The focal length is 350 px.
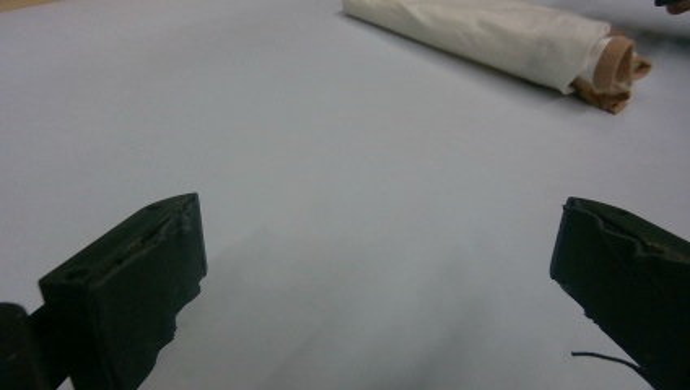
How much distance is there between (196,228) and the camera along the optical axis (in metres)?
0.08

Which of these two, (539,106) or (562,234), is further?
(539,106)

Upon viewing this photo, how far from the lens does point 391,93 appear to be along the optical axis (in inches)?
9.40

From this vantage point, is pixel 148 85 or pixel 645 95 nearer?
pixel 148 85

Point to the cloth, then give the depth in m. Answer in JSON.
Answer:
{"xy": [489, 38], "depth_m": 0.257}

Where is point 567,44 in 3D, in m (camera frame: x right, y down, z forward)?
(0.149, -0.100, 0.232)

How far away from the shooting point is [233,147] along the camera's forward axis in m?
0.19

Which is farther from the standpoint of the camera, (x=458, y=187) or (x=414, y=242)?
(x=458, y=187)

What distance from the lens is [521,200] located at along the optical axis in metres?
0.18

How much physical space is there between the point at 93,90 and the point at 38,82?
3.6 centimetres

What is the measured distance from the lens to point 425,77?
257 mm

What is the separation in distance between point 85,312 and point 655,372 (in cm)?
9.8

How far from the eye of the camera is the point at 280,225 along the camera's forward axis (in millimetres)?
160

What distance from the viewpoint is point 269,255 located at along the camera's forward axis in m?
0.15

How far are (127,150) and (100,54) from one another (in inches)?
4.53

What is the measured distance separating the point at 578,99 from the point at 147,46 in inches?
12.60

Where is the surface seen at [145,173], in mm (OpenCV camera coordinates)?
(-99, -11, 175)

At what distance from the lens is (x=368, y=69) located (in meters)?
0.26
